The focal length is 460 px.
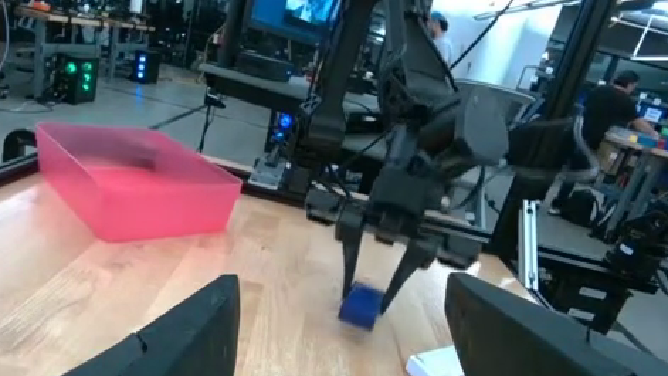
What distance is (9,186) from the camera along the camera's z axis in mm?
549

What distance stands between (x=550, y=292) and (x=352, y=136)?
1.432ft

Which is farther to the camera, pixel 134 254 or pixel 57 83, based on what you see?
pixel 57 83

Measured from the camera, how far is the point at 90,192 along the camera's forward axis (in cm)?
48.0

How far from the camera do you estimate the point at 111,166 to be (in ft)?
2.269

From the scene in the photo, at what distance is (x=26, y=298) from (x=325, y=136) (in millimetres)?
480

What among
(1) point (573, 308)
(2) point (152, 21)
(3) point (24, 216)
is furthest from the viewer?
(2) point (152, 21)

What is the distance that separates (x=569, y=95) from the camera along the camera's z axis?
0.725 m

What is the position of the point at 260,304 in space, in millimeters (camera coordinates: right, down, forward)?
(-74, 116, 450)

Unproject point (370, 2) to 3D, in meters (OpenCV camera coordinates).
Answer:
(0.050, -0.259, 0.660)

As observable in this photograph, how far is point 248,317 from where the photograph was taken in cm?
42.3

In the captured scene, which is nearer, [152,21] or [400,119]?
[400,119]

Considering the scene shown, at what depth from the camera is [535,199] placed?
0.769m

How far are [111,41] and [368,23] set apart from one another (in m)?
4.806

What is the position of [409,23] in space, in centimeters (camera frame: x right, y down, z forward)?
(8.4, -18.6, 53.9)

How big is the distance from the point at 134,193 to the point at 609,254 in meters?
0.806

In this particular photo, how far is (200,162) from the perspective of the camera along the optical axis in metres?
0.644

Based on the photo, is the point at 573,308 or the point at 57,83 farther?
the point at 57,83

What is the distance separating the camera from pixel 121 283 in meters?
0.419

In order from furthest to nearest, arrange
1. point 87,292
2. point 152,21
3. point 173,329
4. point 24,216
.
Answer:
1. point 152,21
2. point 24,216
3. point 87,292
4. point 173,329

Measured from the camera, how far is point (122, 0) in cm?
455.1

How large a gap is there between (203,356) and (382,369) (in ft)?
1.181

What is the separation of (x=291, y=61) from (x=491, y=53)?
3.535 meters
